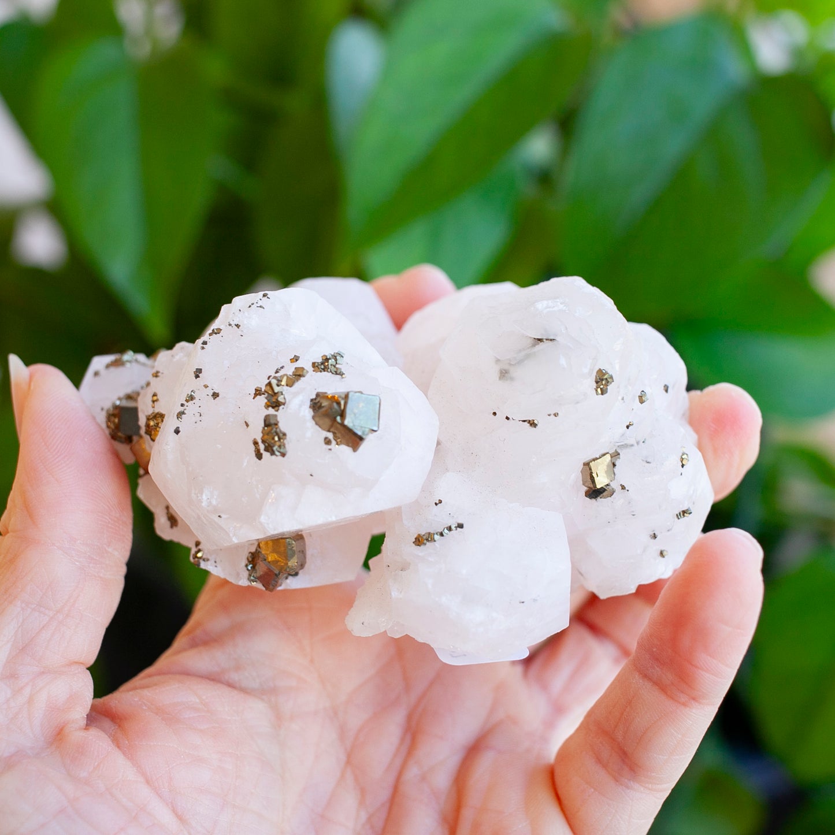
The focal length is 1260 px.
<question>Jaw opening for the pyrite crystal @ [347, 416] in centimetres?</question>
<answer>Roughly 1.2 cm</answer>
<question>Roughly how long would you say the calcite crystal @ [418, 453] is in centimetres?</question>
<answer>Roughly 11.2 cm</answer>
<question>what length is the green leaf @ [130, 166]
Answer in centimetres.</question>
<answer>Roughly 7.9 cm</answer>
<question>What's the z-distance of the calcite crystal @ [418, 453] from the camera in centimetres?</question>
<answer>Roughly 22.6 cm</answer>
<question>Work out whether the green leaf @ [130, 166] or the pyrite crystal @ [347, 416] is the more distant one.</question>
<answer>The green leaf</answer>
